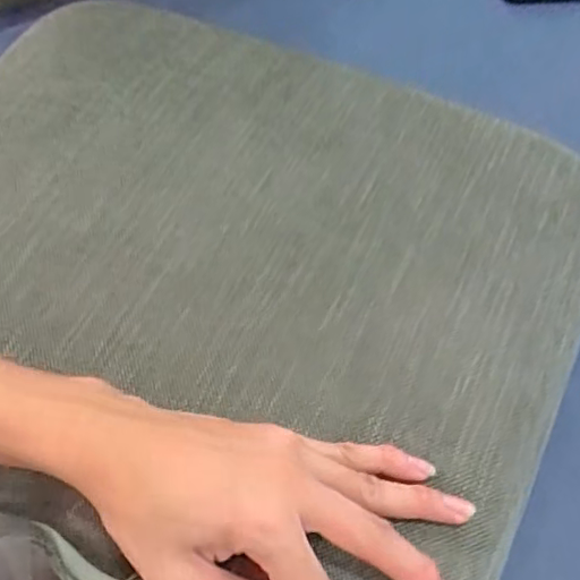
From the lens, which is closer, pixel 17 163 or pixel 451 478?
pixel 451 478

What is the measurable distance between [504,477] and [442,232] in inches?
6.04

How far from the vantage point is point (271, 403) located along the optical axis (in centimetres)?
35.0

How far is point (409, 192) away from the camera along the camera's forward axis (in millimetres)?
432

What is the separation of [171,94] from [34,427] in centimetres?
26.6

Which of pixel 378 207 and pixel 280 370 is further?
pixel 378 207

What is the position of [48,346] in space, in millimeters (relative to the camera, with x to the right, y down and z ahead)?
(-135, 32, 358)

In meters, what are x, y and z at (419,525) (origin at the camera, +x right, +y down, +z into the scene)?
(0.064, 0.117, 0.313)

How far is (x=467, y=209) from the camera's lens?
1.399 ft

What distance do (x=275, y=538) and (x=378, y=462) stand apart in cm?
7.9

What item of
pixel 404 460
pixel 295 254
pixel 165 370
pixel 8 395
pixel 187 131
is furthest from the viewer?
pixel 187 131

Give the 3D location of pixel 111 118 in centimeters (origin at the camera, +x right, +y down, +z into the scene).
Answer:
(-11.8, -10.7, 45.2)

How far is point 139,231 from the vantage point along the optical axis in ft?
1.32

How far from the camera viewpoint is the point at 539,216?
42.4cm

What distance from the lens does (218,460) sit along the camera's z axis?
11.02 inches

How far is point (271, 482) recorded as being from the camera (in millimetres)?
276

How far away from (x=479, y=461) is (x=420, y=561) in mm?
74

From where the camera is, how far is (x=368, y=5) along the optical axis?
66.3cm

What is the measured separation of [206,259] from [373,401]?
129 mm

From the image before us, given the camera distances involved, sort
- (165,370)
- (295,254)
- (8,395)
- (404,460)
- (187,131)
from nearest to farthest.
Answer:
(8,395), (404,460), (165,370), (295,254), (187,131)

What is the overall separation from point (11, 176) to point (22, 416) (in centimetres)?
19.8

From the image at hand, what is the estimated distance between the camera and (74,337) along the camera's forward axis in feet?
1.19

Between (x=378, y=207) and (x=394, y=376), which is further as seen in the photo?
(x=378, y=207)
